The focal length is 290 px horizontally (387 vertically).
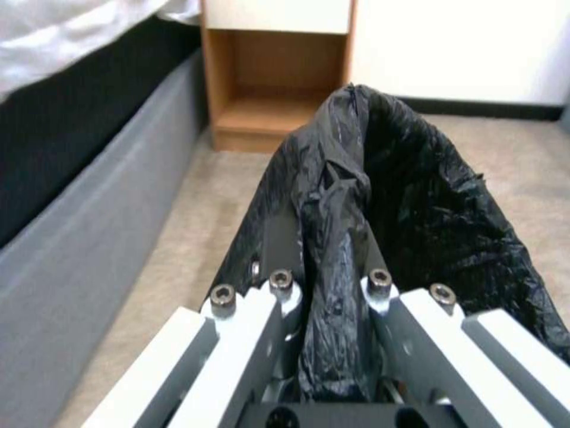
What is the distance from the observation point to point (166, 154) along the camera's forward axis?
27.38 inches

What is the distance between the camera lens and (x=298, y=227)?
115 millimetres

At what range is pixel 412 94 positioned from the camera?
109.5 centimetres

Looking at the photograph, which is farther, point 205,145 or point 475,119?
point 475,119

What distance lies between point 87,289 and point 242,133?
54.5 cm

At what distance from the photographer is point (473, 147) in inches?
37.90

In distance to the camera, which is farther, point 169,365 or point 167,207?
point 167,207

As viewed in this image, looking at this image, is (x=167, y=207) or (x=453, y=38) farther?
(x=453, y=38)

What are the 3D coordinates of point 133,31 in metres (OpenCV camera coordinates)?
(-0.313, -0.281, 0.593)

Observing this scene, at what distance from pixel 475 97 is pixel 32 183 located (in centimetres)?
129.9

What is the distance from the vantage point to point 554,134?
103.0 cm

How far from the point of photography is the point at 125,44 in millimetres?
569

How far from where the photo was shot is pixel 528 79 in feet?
3.369

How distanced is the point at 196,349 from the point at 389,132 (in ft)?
0.473

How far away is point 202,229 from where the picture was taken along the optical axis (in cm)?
68.4

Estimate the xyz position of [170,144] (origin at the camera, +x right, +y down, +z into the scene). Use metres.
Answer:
(-0.284, -0.128, 0.719)

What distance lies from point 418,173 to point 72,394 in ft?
1.736
